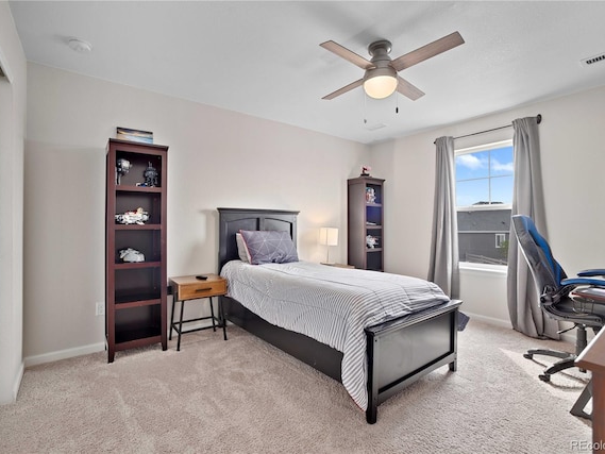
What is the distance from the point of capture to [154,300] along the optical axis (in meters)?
2.91

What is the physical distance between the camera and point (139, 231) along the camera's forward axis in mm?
3159

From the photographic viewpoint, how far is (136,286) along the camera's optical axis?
313cm

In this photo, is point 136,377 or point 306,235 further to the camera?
point 306,235

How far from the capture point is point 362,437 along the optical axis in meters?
1.77

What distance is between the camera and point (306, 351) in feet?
7.86

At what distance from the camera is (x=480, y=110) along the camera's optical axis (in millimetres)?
3804

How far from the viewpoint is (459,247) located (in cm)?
442

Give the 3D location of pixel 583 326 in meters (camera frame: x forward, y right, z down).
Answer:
(2.48, 2.20, 0.78)

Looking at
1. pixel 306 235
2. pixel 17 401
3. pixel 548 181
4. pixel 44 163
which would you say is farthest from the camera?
pixel 306 235

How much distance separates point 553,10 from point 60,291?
4.36 m

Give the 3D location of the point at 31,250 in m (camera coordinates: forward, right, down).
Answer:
(2.66, -2.32, 0.20)

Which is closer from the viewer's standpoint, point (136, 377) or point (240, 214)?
point (136, 377)

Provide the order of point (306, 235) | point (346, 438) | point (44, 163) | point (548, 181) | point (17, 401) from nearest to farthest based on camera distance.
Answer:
point (346, 438)
point (17, 401)
point (44, 163)
point (548, 181)
point (306, 235)

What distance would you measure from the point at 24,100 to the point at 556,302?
4.64m

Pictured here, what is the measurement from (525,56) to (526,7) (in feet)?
2.29

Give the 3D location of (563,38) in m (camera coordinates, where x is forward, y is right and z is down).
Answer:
(2.38, 1.96, -1.41)

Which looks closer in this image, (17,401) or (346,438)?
(346,438)

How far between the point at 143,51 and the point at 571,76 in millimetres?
3848

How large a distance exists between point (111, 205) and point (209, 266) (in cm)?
130

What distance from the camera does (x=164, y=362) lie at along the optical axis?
2714mm

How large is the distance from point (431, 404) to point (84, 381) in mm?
2526

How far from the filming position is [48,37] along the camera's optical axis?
2.36 metres
